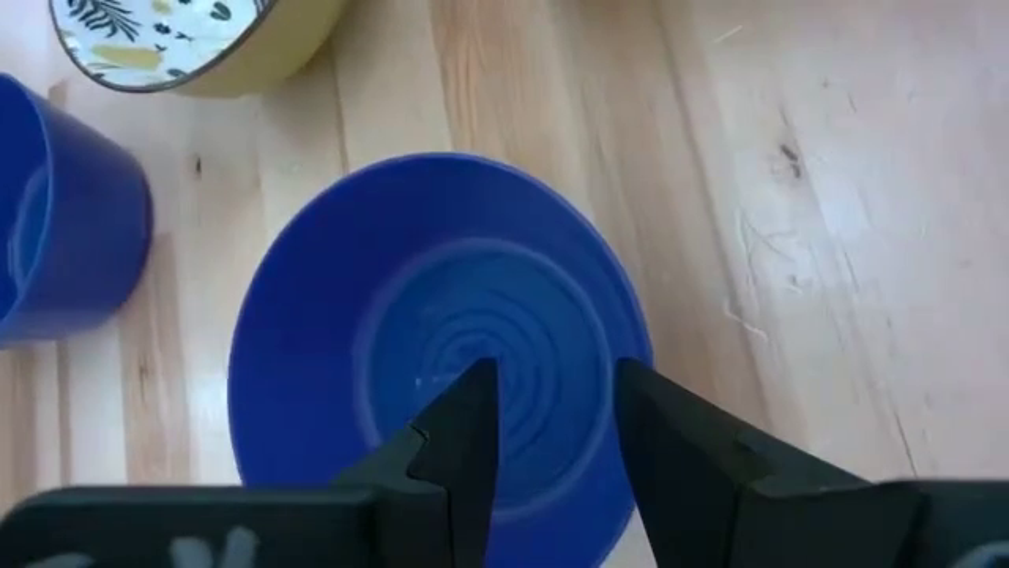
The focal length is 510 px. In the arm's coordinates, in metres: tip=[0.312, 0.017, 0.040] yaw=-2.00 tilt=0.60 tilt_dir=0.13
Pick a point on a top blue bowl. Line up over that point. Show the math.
Top blue bowl: pixel (439, 269)
Where the gripper would land: (596, 369)
Gap right in the image ≈ -0.050 m
Gap up in the image ≈ 0.032 m
Image right, in the arm's axes = (cos(yaw), sin(yaw)) = (cos(-2.00), sin(-2.00)) = (-0.416, -0.909)
Image up, in the arm's axes = (-sin(yaw), cos(yaw)) = (0.909, -0.416)
Move = gap right × image right + gap up × image up = -0.050 × (-0.416, -0.909) + 0.032 × (0.909, -0.416) = (0.050, 0.032) m
Target = tip + move = (0.312, 0.017) + (0.050, 0.032) = (0.362, 0.049) m
Distance to move = √(0.050² + 0.032²) = 0.059 m
Already lined up (within 0.02 m)? 0.059 ≥ 0.02, so no
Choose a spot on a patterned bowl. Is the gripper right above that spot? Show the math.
Patterned bowl: pixel (131, 41)
Where the gripper would land: (596, 369)
Gap right in the image ≈ -0.166 m
Gap up in the image ≈ 0.121 m
Image right, in the arm's axes = (cos(yaw), sin(yaw)) = (cos(-2.00), sin(-2.00)) = (-0.416, -0.909)
Image up, in the arm's axes = (-sin(yaw), cos(yaw)) = (0.909, -0.416)
Move = gap right × image right + gap up × image up = -0.166 × (-0.416, -0.909) + 0.121 × (0.909, -0.416) = (0.179, 0.101) m
Target = tip + move = (0.312, 0.017) + (0.179, 0.101) = (0.491, 0.118) m
Distance to move = √(0.179² + 0.101²) = 0.206 m
Lined up (within 0.02 m)? 0.206 ≥ 0.02, so no
